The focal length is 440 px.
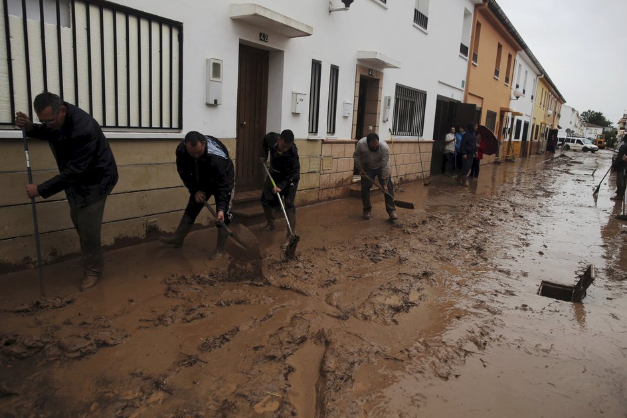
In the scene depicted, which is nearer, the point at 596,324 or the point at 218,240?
the point at 596,324

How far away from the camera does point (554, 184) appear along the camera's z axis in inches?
606

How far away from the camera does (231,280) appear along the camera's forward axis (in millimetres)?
4494

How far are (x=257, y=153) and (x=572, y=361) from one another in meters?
5.38

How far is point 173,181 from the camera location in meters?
5.60

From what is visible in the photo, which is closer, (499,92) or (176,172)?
(176,172)

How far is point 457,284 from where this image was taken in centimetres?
487

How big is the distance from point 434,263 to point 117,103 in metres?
4.20

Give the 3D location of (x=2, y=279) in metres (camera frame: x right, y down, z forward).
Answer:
(-2.92, 0.66, 4.14)

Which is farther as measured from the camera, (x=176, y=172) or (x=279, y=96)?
(x=279, y=96)

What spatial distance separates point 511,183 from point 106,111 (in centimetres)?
1357

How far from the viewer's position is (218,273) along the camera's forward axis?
183 inches

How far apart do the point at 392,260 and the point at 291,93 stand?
342cm

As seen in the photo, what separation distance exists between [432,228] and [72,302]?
5.38 m

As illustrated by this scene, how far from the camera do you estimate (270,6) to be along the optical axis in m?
6.65

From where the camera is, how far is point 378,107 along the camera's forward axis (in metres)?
10.2

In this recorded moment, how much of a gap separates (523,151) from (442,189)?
22.6 metres

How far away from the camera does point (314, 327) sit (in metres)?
3.68

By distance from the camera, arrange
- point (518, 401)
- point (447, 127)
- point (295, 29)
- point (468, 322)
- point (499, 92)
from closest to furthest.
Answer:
point (518, 401) < point (468, 322) < point (295, 29) < point (447, 127) < point (499, 92)

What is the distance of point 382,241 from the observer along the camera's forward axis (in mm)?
6376

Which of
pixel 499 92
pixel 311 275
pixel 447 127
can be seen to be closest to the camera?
pixel 311 275

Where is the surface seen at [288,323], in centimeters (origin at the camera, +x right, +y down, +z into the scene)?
(-21, 97, 371)

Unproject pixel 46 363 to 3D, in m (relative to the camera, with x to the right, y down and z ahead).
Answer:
(-1.80, 1.04, 2.96)
